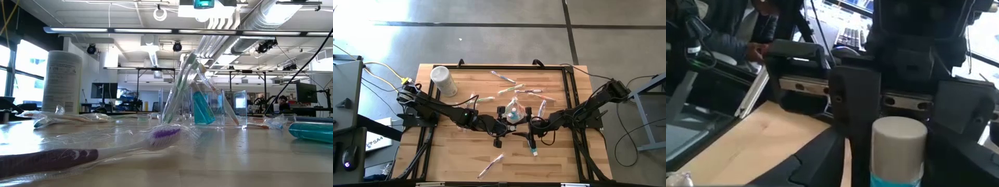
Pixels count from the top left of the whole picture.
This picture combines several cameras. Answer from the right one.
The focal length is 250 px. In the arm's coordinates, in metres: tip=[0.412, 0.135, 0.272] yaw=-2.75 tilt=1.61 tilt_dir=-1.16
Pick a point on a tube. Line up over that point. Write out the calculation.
Tube: at (895, 180)
Going straight down, the gripper lands at: (870, 175)
Offset right in the image ~ 0.005 m
Offset up in the image ~ -0.017 m
Image right, in the arm's axes = (cos(yaw), sin(yaw)) = (cos(-2.75), sin(-2.75)) = (-0.924, -0.382)
Image up, in the arm's axes = (-sin(yaw), cos(yaw)) = (0.382, -0.924)
Move = offset right * image right + offset up * image up = 0.005 * (-0.924, -0.382) + (-0.017) * (0.382, -0.924) = (-0.011, 0.014) m
Goal = tip + move = (0.412, 0.135) + (-0.011, 0.014) = (0.401, 0.149) m
Length of the move = sqrt((-0.011)**2 + 0.014**2) = 0.018 m
Lined up to begin with (within 0.02 m)? 0.018 < 0.02, so yes
